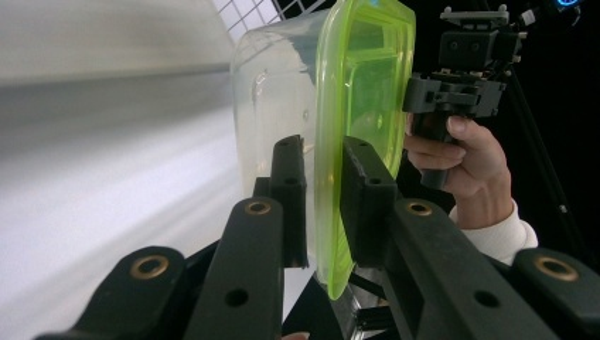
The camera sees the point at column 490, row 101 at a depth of 0.267 meters.
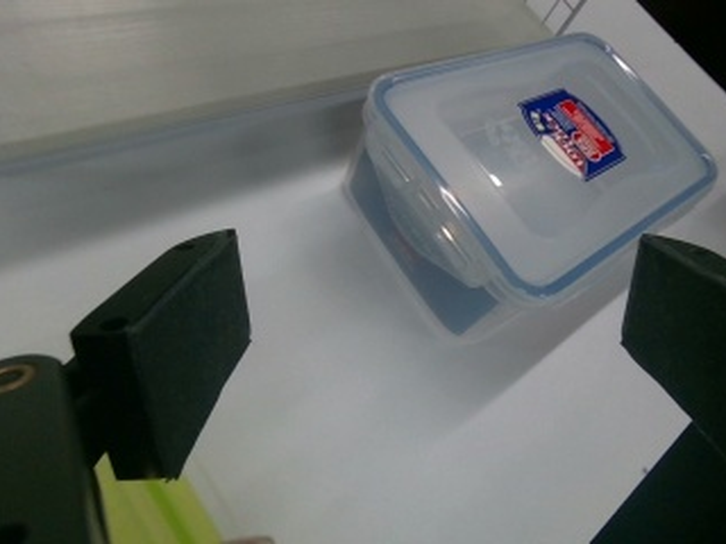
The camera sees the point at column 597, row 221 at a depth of 0.214 meters.
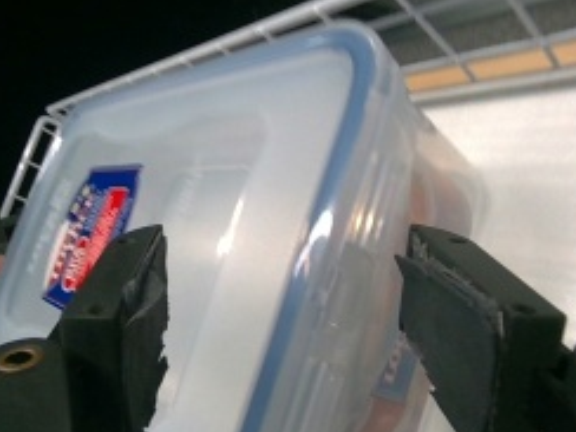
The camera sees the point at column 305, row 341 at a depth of 0.101 meters.
